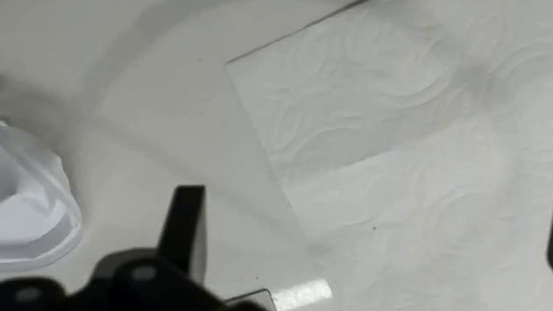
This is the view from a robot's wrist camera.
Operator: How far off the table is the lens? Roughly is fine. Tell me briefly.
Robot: It's 12in up.
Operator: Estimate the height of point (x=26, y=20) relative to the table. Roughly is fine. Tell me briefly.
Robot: Its height is 0in.
